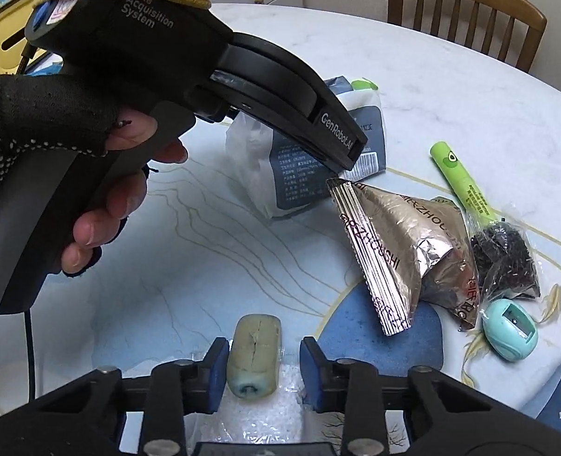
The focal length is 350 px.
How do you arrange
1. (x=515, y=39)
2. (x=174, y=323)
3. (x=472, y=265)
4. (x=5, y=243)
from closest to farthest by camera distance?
(x=5, y=243) < (x=472, y=265) < (x=174, y=323) < (x=515, y=39)

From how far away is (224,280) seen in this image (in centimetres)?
20.6

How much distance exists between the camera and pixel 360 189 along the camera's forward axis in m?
0.193

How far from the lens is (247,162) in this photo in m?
0.214

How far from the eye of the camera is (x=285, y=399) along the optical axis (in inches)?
5.15

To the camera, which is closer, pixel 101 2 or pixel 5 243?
pixel 101 2

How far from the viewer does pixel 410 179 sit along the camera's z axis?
24.7 centimetres

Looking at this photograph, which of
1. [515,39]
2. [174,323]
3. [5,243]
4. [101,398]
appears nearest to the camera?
[101,398]

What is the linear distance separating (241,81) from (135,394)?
9.6 cm

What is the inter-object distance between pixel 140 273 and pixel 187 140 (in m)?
0.129

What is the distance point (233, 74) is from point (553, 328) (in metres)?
0.237

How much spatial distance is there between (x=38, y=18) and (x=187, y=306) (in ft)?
0.557

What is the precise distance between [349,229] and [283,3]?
0.984 meters

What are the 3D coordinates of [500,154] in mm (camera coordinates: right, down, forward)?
(198, -71, 264)

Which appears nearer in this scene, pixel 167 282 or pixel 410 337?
pixel 410 337

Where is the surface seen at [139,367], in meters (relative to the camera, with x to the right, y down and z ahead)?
(-0.081, 0.079, 0.175)

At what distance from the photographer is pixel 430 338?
177mm

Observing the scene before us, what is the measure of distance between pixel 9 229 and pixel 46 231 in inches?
0.62

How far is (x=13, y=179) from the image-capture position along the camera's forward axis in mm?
90

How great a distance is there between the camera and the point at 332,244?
0.714 feet

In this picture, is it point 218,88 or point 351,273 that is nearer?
point 218,88

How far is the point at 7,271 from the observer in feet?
0.324

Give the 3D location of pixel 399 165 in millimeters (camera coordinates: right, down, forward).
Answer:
(92, -50, 256)
